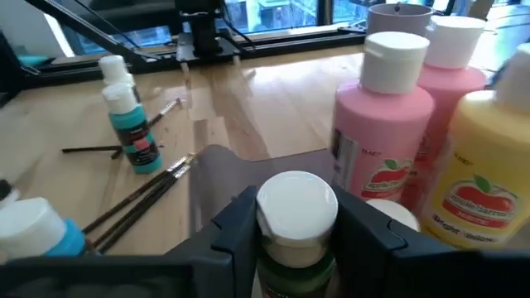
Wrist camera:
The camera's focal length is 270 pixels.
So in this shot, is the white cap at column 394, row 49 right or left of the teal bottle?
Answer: Right.
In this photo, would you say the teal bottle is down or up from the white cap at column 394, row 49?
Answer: Down.
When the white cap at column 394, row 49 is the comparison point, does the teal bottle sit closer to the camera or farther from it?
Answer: Farther.
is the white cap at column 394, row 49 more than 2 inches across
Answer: No.
